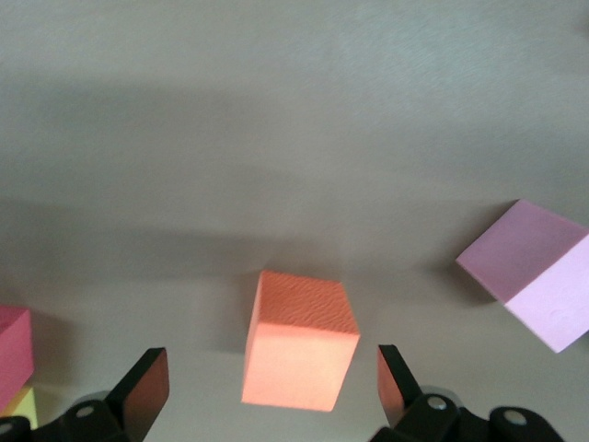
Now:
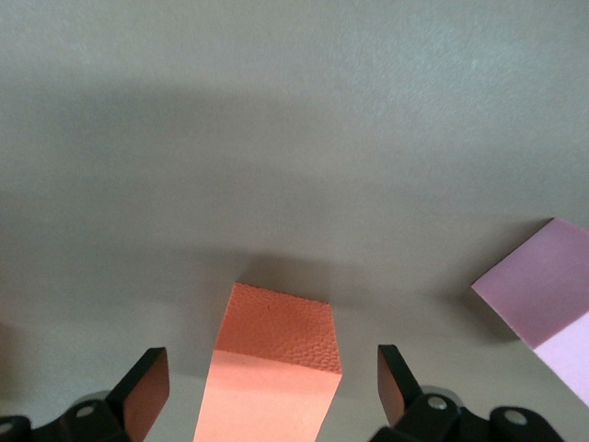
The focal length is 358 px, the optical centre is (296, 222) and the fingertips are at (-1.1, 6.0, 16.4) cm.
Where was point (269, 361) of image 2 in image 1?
[301, 329]
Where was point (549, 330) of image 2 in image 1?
[517, 287]
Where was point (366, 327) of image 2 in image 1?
[373, 299]
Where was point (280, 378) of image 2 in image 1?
[310, 343]
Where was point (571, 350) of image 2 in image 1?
[533, 302]
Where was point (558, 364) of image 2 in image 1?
[524, 313]
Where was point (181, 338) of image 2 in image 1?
[218, 320]
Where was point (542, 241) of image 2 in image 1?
[510, 219]
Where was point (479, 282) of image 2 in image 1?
[461, 256]
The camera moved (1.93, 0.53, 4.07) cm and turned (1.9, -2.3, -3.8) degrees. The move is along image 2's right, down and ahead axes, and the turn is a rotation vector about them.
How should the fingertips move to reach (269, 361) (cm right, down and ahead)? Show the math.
In image 1: (301, 329)
Lens distortion: small
Corrected for the turn = (301, 329) rotated by (-1.9, 2.3, 3.8) degrees = (308, 343)
Parallax in x = 308 - 269 = 39 px
Pixels from centre = 308 - 296 = 12 px
Depth = (focal length * move right - pixels from centre * move ahead) / parallax = (358 * 1.93 - 12 * 4.07) / 39 = (690.94 - 48.84) / 39 = 642.1 / 39 = 16.5 cm
Right of the camera = (x - centre x) * depth / focal length = (269 - 296) * 16.5 / 358 = -1.2 cm
Down from the camera = (y - centre y) * depth / focal length = (361 - 222) * 16.5 / 358 = 6.4 cm
From the fingertips = (right, down, depth) - fingertips = (-1.2, 6.4, 16.5) - (-1.1, 6.0, 16.4) = (-0.1, 0.4, 0.1) cm
Between the fingers? yes
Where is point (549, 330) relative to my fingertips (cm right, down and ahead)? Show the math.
In image 1: (517, 287)
Lens distortion: small, but there's too little parallax to triangulate reliably
Estimated depth ~ 16.7 cm
Right of the camera ~ 12.0 cm
Down from the camera ~ 5.1 cm
From the fingertips = (right, down, depth) - fingertips = (12.0, 5.1, 16.7) - (-1.1, 6.0, 16.4) = (13.1, -0.9, 0.3) cm
Between the fingers? no
